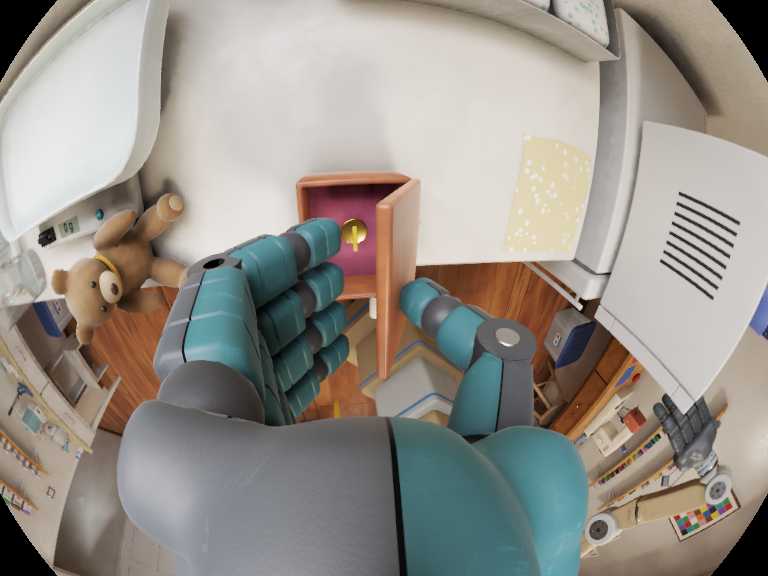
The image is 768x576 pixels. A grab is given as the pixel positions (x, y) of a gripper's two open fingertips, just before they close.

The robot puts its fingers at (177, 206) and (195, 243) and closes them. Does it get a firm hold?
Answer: No

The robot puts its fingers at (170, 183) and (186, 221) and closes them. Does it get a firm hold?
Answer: Yes

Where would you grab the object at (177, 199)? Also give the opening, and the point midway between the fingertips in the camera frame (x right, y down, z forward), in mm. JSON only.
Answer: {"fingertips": [[158, 189], [195, 218]], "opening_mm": 66, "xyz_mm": [-240, -98, 226]}

